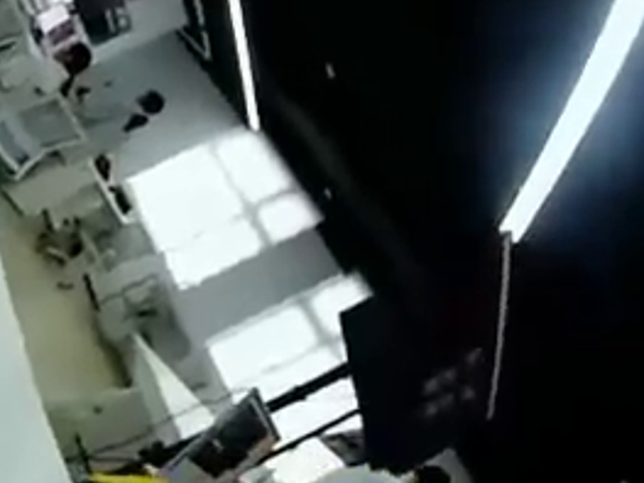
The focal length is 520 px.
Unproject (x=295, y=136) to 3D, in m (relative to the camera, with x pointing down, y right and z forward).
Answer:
(-1.095, -0.262, 5.319)

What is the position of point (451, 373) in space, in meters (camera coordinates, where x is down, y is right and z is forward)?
(0.267, 0.275, 1.036)

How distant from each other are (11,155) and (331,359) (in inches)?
139.92

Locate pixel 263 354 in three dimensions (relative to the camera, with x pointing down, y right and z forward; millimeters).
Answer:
(1104, -573, 5002)

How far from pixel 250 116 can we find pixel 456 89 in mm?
3388

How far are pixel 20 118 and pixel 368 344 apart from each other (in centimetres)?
258.8

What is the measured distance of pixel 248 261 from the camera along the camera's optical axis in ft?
17.720

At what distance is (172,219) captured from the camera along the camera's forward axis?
5.434 meters

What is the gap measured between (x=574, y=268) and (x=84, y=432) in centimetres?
299.9

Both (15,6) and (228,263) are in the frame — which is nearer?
(15,6)

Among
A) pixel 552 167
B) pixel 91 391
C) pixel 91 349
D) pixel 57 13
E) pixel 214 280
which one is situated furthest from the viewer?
pixel 214 280

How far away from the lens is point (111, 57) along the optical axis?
619.6 cm

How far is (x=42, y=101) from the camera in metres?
2.535

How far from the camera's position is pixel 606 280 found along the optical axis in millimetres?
2469

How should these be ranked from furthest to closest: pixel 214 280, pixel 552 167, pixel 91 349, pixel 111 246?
pixel 214 280 → pixel 111 246 → pixel 91 349 → pixel 552 167

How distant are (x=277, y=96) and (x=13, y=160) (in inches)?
117.68

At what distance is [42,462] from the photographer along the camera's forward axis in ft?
2.093

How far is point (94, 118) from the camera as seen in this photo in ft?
10.670

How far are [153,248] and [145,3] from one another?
10.380 ft

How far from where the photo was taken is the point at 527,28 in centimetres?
217.2

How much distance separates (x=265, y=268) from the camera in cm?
540.5

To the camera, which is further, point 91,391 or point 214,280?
point 214,280

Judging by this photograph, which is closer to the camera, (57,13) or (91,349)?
(57,13)
